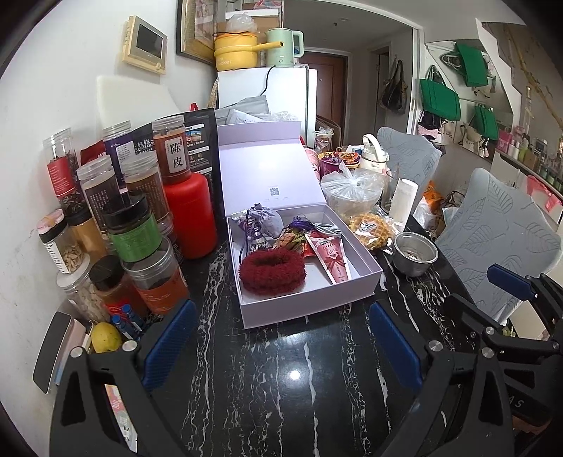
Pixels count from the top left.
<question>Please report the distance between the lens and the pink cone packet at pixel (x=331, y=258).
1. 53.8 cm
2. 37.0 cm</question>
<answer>2.</answer>
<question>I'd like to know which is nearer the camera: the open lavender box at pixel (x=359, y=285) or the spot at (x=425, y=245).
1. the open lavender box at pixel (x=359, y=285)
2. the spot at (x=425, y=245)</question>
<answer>1.</answer>
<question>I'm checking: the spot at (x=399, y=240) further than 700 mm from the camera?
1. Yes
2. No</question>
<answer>2.</answer>
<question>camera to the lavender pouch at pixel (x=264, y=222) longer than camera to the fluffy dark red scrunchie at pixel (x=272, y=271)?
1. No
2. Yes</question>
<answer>2.</answer>
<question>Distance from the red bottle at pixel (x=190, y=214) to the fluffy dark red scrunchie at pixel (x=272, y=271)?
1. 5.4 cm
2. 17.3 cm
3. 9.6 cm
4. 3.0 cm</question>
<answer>2.</answer>
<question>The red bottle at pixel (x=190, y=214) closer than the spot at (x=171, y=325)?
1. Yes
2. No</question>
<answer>2.</answer>
